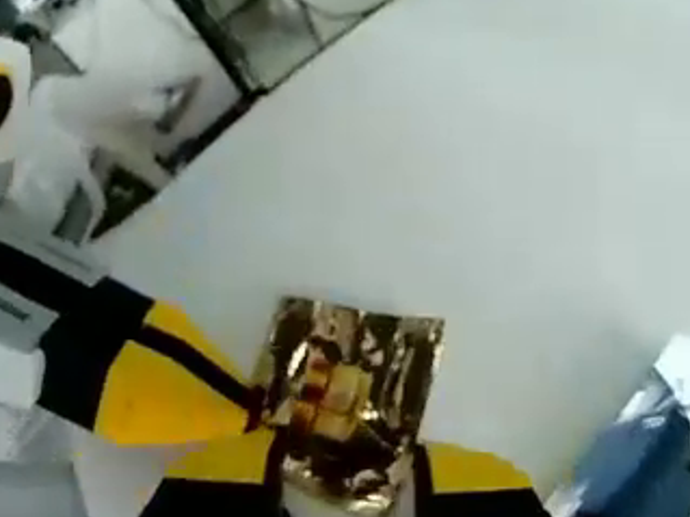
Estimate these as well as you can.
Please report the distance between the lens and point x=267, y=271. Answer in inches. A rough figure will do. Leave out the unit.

7

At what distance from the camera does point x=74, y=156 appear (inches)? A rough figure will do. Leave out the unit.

42

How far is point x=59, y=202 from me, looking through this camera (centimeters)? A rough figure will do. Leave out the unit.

104

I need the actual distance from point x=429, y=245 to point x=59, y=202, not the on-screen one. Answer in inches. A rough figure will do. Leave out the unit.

46

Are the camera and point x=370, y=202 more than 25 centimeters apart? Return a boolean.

False

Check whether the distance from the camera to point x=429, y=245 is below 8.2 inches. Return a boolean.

True

